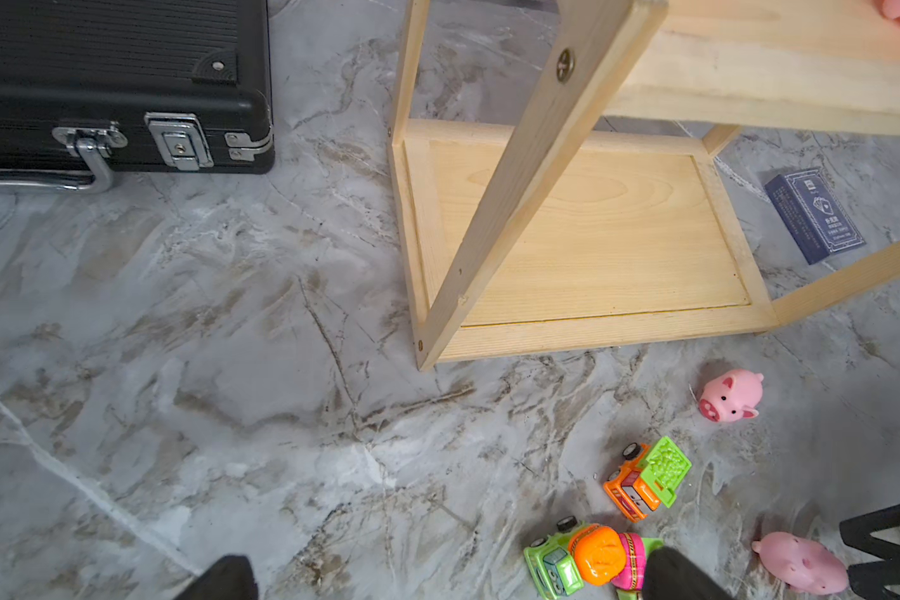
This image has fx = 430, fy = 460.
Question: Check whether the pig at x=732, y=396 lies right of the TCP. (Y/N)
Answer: Y.

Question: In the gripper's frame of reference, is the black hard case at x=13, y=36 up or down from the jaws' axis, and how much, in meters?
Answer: 0.117m up.

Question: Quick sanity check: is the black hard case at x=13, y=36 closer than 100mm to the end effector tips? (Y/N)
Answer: N.

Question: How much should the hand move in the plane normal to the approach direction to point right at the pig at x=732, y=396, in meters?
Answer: 0.207m right, then 0.092m down.

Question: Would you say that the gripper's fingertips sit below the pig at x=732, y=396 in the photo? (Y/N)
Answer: Y.

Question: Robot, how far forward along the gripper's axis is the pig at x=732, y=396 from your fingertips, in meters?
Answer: 0.194m.

